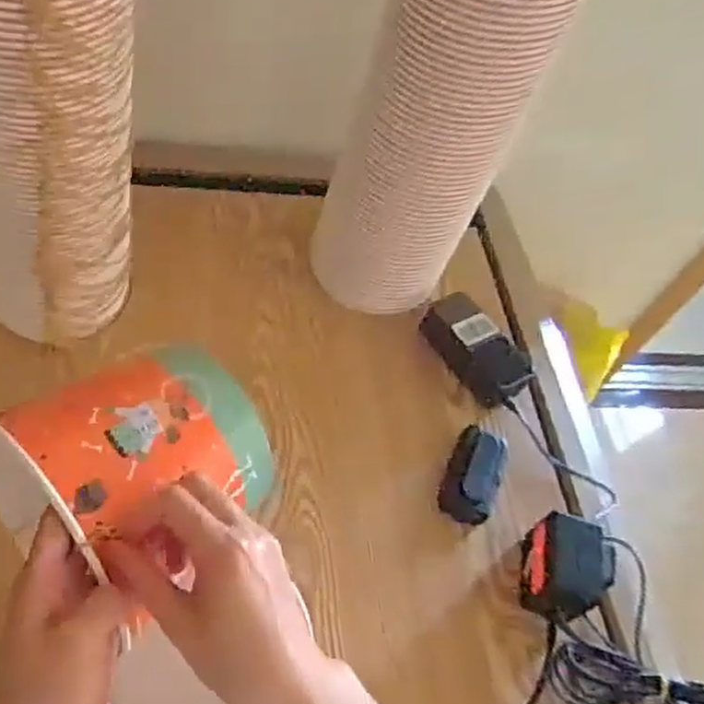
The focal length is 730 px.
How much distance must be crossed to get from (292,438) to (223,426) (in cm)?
37.7

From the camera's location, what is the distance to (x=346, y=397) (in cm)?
87.5

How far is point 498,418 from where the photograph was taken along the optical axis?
0.887m

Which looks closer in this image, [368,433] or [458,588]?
[458,588]

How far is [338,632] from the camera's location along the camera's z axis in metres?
0.720

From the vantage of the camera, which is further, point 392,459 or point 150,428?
point 392,459

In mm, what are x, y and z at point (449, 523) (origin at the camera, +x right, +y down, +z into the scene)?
(89, 173, 806)

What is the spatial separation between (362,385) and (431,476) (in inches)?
5.01

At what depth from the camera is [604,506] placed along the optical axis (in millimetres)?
841

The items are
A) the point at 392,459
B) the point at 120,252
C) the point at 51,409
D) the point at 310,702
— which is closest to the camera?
the point at 310,702

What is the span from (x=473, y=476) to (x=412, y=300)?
8.55 inches

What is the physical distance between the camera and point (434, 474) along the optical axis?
84.3 centimetres

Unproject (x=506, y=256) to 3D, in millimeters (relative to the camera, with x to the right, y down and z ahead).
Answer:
(191, -129, 1034)

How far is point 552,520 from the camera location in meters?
0.770

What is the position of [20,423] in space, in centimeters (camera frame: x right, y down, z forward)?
(-18.4, 4.0, 38.1)

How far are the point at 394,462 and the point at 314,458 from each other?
0.289 feet

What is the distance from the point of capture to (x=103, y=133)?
1.937 ft

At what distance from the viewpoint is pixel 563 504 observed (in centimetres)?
84.4

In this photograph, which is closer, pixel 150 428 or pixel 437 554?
pixel 150 428

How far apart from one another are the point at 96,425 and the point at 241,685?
15.0 cm

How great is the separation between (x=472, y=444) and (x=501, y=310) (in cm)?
23.5

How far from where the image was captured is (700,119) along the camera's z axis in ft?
5.166

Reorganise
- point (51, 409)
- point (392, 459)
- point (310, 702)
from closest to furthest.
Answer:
point (310, 702), point (51, 409), point (392, 459)
